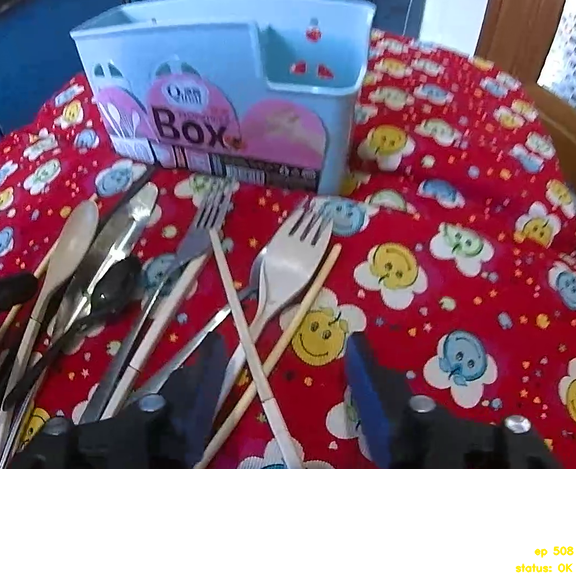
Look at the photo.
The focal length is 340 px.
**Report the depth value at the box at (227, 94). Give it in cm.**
16.8

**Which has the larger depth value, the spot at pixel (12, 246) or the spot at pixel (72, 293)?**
spot at pixel (12, 246)

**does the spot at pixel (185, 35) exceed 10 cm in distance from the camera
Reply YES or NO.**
YES

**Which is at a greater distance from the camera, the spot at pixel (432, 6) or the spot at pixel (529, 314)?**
spot at pixel (432, 6)

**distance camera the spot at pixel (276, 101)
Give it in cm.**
16.5

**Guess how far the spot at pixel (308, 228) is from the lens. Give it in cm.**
17.4

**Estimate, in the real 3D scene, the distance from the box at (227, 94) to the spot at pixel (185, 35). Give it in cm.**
4.1

